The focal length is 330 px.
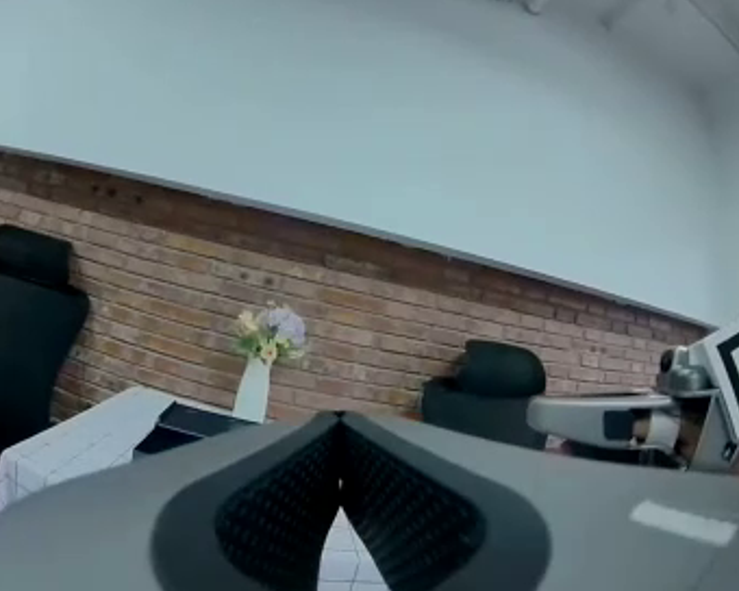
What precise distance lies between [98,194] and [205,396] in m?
0.820

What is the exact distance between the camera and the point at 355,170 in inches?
38.89

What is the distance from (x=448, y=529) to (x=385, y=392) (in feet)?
3.587

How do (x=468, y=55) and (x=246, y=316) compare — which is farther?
(x=468, y=55)

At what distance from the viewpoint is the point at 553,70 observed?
1.225 metres

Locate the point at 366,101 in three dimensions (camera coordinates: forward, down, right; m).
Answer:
(1.009, -0.667, -0.001)

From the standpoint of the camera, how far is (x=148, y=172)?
2.752ft

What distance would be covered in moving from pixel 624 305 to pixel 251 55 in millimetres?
1931

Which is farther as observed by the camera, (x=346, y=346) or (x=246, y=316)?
(x=346, y=346)

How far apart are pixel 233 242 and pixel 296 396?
21.85 inches

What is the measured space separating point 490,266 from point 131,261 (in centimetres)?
130.0

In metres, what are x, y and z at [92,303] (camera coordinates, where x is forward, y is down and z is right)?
(0.903, 0.053, -0.938)

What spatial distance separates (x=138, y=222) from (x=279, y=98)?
653 mm

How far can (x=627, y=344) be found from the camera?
1.391m

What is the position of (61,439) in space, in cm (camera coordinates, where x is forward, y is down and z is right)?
(47.9, 31.5, -60.0)

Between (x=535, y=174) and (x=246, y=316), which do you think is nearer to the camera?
(x=246, y=316)

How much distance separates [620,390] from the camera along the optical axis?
4.497 ft

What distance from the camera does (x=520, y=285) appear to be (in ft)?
4.135

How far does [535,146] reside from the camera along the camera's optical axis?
45.70 inches

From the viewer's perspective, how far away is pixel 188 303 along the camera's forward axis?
3.226 ft

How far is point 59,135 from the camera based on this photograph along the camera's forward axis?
29.87 inches
